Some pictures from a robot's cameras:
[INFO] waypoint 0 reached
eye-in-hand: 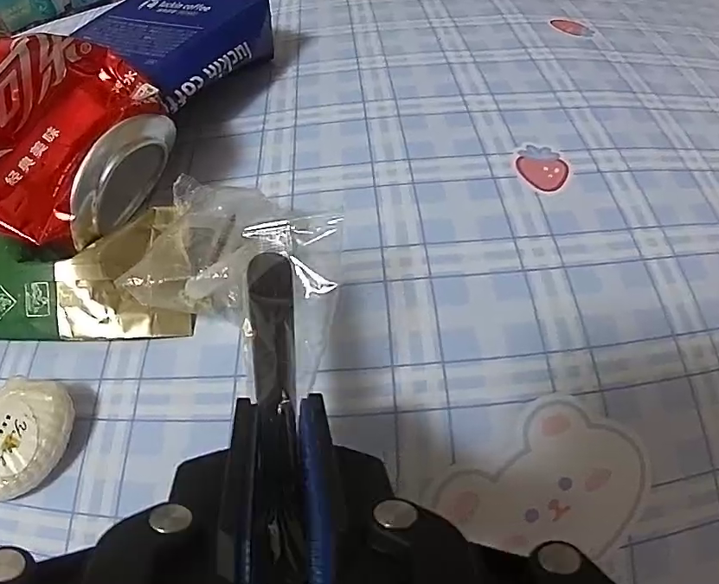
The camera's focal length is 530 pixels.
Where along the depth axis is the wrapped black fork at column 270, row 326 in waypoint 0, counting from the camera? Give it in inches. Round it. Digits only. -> 6
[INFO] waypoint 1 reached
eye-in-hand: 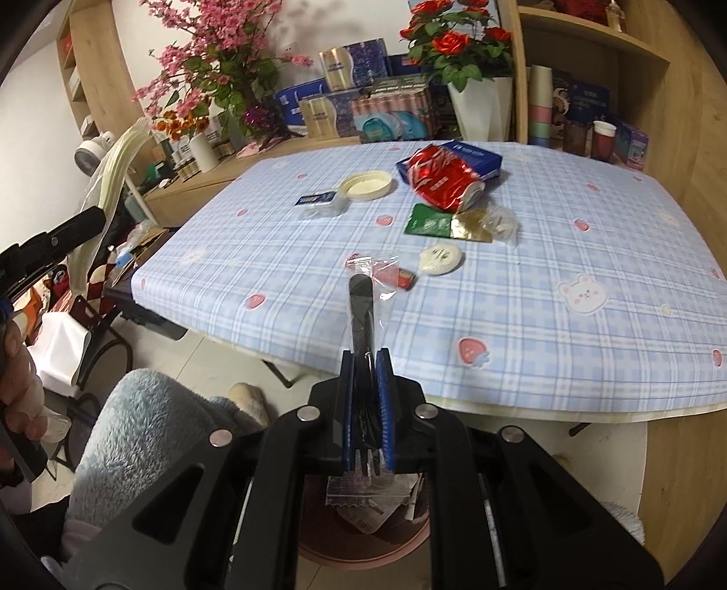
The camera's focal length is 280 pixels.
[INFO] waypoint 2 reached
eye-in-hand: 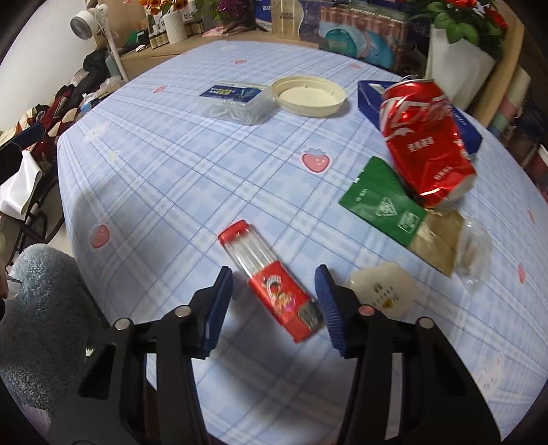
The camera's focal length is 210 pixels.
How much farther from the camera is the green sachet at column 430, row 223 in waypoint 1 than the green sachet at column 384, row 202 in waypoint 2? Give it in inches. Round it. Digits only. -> 8
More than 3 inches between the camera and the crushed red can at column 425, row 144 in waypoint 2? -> Yes.
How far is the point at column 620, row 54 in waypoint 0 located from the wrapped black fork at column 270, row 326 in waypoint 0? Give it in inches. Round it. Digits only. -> 11
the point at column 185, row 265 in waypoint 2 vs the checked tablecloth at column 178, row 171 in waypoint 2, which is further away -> checked tablecloth at column 178, row 171 in waypoint 2
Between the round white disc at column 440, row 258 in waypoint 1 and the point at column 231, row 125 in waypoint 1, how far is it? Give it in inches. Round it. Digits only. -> 51
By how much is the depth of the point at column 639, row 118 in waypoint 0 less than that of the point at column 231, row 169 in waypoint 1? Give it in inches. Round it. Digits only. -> 29
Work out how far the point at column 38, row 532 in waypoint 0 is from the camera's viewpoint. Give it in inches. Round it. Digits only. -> 5
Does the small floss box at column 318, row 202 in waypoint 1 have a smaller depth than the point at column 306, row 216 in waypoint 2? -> No.
